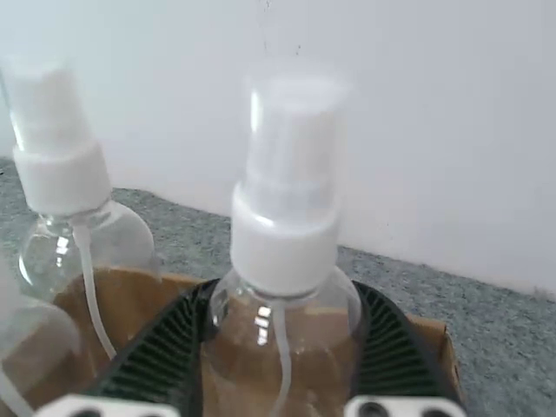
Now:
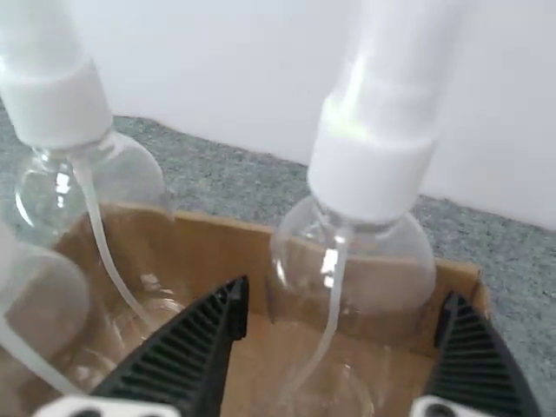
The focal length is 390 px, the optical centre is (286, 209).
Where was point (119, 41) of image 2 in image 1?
[122, 122]
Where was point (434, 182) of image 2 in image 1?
[411, 248]
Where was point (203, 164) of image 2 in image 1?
[194, 232]
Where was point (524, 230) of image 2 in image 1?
[498, 293]
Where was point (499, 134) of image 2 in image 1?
[464, 203]
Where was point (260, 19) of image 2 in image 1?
[248, 105]
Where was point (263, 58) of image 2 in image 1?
[251, 138]
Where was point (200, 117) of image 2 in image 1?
[193, 189]
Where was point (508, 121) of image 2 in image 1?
[471, 192]
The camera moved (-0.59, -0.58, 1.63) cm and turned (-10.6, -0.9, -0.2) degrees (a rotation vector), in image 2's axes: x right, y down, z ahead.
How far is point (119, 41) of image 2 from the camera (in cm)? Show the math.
Match in image 1: (122, 122)
Lens distortion: small
With the camera's turn undone = (122, 122) rotated by (10.6, 0.9, 0.2) degrees = (120, 42)
Parallax in x = 120 − 119 = 1 px, too small to triangulate
Estimated depth ≈ 30.8 cm
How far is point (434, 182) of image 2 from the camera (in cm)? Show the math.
Match in image 1: (411, 248)
Lens distortion: small
With the camera's turn undone = (411, 248) rotated by (10.6, 0.9, 0.2) degrees = (418, 176)
Parallax in x = 418 − 434 = -16 px
Pixels from centre = 418 − 286 = 132 px
Depth = (focal length × move right − pixels from centre × move ahead) ÷ parallax = (390 × (-0.59) − 132 × 1.63) ÷ (-16) = (-230.1 − 215.16) ÷ (-16) = -445.26 ÷ (-16) = 27.8 cm
